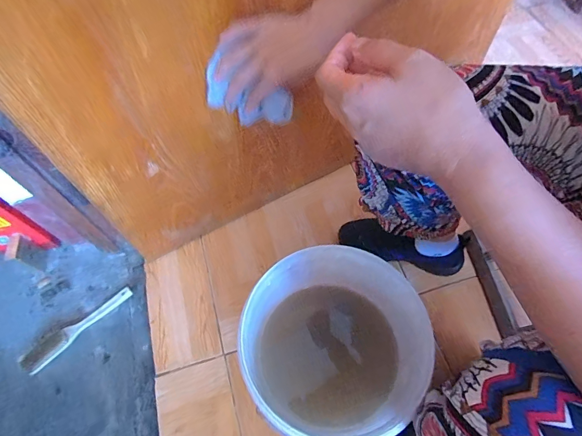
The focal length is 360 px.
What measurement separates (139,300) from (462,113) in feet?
2.343

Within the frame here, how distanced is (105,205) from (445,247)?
601mm

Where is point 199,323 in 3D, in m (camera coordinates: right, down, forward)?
(-0.184, 0.211, 0.712)

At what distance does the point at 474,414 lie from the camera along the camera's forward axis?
0.230m

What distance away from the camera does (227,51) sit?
466 millimetres

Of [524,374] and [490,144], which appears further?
[524,374]

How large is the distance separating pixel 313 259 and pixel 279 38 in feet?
1.027

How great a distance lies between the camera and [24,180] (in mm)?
565

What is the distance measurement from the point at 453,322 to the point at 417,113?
58.2 cm

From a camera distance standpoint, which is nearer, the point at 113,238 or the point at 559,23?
the point at 113,238

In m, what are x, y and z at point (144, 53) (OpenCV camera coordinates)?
(-0.180, -0.202, 0.436)

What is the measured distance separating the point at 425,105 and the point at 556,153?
0.254 m

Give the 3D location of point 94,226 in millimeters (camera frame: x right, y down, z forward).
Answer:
(-378, 17, 684)

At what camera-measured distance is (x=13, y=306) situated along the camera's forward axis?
2.414 feet

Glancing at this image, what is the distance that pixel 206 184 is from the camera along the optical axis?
0.670 m

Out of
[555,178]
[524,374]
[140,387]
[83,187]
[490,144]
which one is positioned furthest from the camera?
[140,387]

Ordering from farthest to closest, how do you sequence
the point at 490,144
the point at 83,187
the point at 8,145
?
the point at 83,187, the point at 8,145, the point at 490,144

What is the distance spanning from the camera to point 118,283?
751 millimetres

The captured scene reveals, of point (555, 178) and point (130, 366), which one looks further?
point (130, 366)

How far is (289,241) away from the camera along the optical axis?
80.8 centimetres

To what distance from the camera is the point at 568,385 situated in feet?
0.694

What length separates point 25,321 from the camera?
28.29 inches

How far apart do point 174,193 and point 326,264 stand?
303 millimetres
